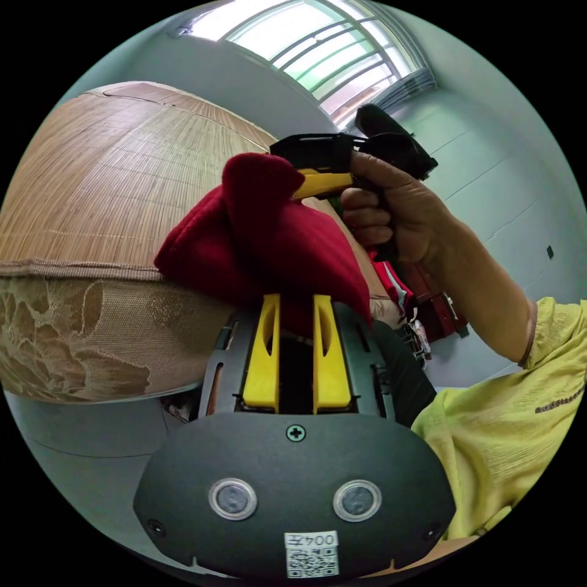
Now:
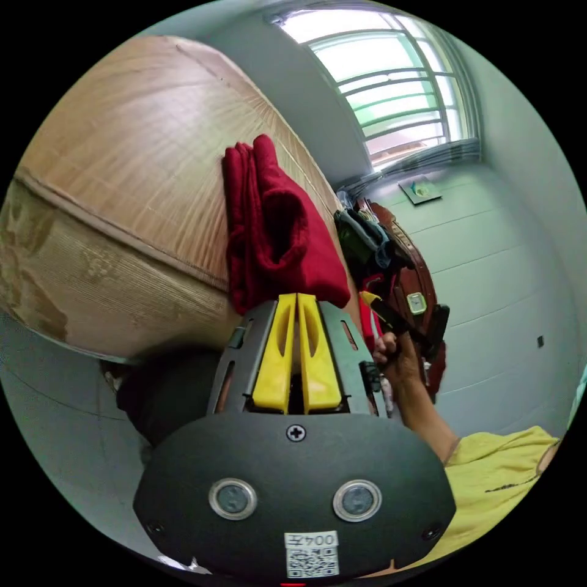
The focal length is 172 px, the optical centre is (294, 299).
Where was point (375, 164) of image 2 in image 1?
[337, 121]
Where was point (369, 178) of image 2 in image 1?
[337, 136]
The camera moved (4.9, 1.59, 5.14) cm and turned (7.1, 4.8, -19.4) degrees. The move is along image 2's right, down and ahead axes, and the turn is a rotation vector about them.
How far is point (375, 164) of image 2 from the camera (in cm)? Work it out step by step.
Match in image 1: (337, 121)
Lens distortion: too large to triangulate
Depth by eye ≈ 216.3 cm
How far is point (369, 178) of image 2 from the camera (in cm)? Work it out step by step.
Match in image 1: (337, 136)
Lens distortion: too large to triangulate
Depth by eye ≈ 218.5 cm
